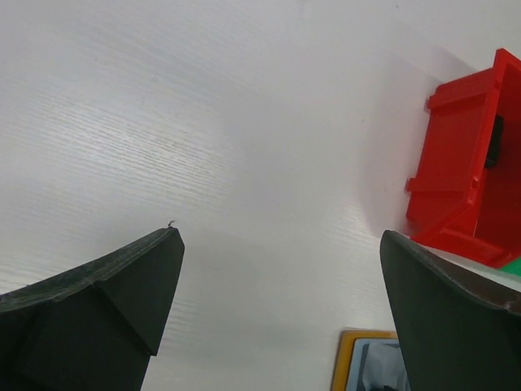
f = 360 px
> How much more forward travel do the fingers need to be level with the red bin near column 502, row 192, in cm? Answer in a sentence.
The forward offset of the red bin near column 502, row 192 from the gripper's fingertips along the tool axis is 16.8 cm.
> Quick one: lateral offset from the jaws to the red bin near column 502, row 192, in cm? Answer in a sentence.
The arm's lateral step to align the jaws with the red bin near column 502, row 192 is 23.1 cm to the right.
